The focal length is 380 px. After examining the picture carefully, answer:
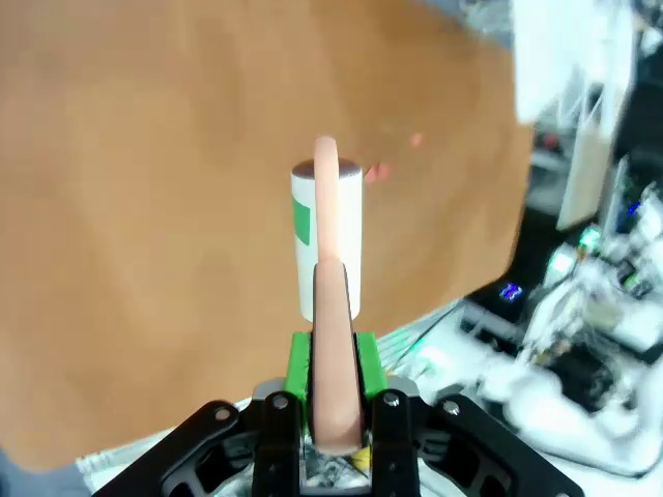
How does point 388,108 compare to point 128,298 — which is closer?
point 128,298

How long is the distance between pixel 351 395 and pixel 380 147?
441 mm

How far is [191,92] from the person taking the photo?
12.52 inches

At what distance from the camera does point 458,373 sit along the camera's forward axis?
3.011 feet

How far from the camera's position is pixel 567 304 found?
221.1 centimetres

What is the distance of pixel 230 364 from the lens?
0.461m

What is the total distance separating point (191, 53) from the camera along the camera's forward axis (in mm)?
302

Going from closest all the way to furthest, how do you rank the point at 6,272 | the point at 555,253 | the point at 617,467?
the point at 6,272
the point at 617,467
the point at 555,253

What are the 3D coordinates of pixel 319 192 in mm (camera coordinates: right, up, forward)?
(-5, 28, 169)

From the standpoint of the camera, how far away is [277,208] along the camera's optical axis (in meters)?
0.431

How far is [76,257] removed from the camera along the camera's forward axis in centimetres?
29.4

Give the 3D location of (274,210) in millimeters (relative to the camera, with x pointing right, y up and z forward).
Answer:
(-66, 50, 429)

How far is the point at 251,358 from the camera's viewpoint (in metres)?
0.480

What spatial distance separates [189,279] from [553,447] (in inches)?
33.21

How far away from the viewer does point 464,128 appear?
62.9cm

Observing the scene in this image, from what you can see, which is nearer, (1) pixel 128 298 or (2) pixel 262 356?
(1) pixel 128 298

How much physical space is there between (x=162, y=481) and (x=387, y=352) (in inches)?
33.32

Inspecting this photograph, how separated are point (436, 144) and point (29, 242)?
580 mm

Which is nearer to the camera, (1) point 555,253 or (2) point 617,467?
(2) point 617,467

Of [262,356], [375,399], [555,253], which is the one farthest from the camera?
[555,253]

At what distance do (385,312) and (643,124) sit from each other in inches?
177.94

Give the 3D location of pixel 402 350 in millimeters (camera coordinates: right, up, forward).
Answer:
(182, -246, 929)
